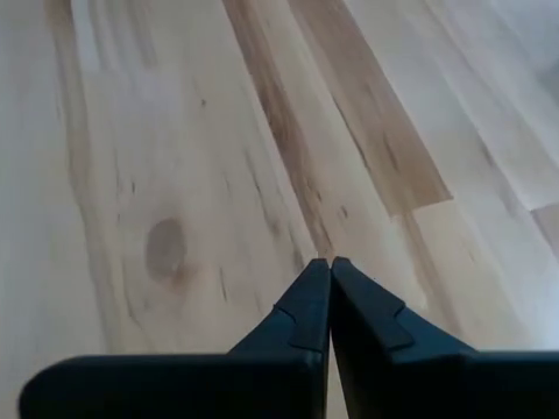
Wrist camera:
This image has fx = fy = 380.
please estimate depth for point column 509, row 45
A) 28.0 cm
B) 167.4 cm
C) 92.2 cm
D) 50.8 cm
A) 28.0 cm
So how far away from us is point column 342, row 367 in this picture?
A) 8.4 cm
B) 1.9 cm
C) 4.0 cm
A) 8.4 cm
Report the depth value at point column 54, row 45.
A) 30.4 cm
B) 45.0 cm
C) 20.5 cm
C) 20.5 cm
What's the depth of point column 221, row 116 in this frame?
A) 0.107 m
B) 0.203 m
B) 0.203 m
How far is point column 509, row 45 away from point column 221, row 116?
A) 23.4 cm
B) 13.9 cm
A) 23.4 cm
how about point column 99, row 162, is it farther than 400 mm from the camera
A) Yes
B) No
B) No
